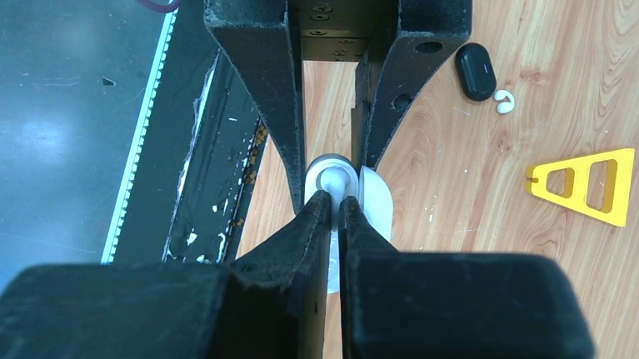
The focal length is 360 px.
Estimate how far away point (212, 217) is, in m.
0.414
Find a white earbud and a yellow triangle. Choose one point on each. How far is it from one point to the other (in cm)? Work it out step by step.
White earbud: pixel (504, 97), depth ≈ 42.0 cm
Yellow triangle: pixel (619, 158), depth ≈ 42.3 cm
Gap in the image plane ≈ 15.8 cm
Depth gap = 42.3 - 42.0 = 0.3 cm
Straight-line distance = √(gap in the image plane² + depth gap²) = √(15.8² + 0.3²) = 15.8 cm
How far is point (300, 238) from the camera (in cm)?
9.5
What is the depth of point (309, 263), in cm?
7.8
